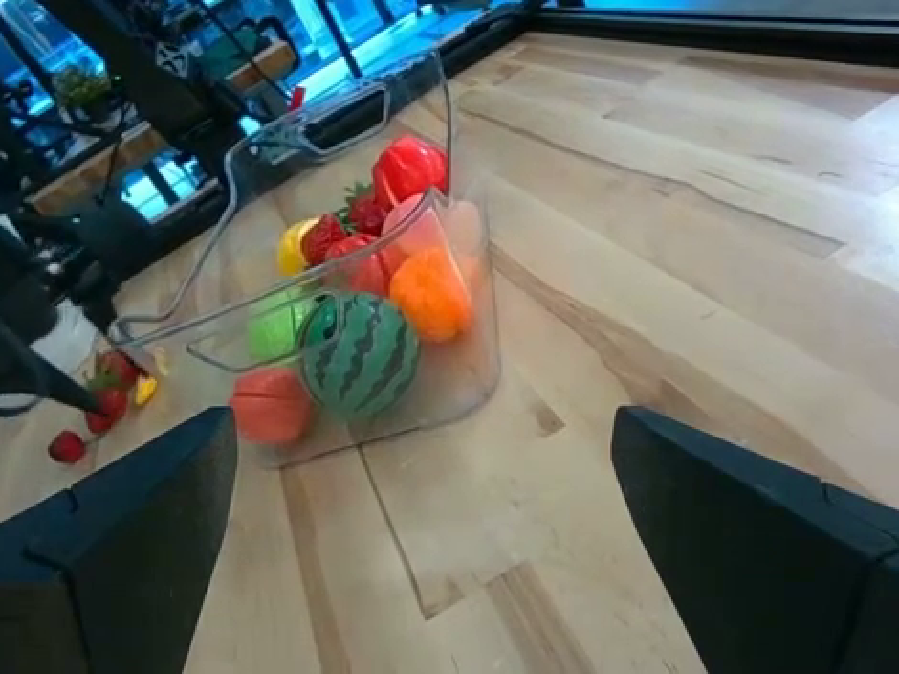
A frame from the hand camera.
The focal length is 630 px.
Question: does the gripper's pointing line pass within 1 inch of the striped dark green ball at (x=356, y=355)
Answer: no

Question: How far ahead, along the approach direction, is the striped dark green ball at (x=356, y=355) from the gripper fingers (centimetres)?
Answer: 17

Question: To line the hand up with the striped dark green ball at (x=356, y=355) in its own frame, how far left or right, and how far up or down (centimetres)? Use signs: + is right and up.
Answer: (-2, -6)

